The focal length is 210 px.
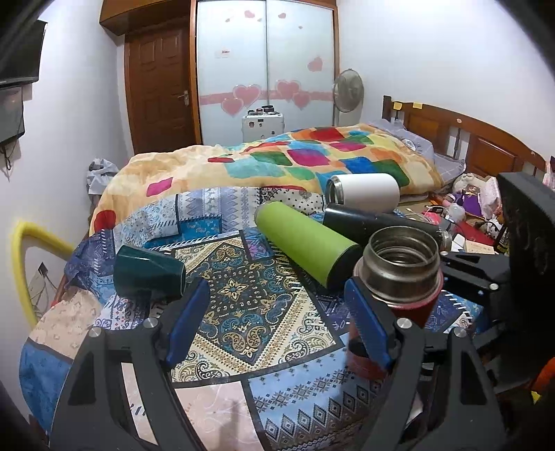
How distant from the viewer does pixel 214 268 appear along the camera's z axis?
298 millimetres

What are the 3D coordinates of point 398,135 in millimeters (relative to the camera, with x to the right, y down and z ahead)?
(766, -567, 1128)

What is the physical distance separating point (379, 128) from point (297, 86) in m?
1.149

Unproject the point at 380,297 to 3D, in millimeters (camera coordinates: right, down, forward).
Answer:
(57, 41, 104)

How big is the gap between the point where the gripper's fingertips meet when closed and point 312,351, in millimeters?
112

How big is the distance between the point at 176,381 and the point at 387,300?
0.667 ft

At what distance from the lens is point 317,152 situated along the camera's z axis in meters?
0.868

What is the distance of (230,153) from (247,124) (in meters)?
0.840

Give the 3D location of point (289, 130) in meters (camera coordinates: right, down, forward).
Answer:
(0.115, -0.986, 2.104)

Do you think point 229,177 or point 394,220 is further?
point 229,177

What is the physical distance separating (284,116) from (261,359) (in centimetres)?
222.9

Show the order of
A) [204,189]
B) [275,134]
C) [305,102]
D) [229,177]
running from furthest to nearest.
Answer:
[305,102] > [275,134] > [229,177] > [204,189]

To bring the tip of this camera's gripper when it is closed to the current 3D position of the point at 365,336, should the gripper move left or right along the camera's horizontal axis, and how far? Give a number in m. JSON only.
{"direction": "right", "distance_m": 0.040}

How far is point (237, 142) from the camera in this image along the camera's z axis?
6.656 ft

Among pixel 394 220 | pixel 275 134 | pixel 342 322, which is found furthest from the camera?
pixel 275 134

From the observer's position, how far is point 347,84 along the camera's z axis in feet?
4.940

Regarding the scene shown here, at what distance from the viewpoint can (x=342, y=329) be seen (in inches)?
7.96

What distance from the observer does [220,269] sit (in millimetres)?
295

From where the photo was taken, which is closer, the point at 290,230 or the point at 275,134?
the point at 290,230

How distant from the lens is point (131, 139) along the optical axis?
205.9 cm

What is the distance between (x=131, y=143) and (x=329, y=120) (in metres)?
2.430

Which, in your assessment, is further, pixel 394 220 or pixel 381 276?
pixel 394 220

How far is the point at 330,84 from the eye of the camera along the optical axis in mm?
1951

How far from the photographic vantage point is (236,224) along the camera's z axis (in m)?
0.533

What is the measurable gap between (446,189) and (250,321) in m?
1.229

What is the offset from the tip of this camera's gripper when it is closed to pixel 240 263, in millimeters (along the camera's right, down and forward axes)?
(-55, 24, 174)

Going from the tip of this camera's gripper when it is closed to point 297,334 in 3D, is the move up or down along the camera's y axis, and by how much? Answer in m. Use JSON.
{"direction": "down", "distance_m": 0.082}
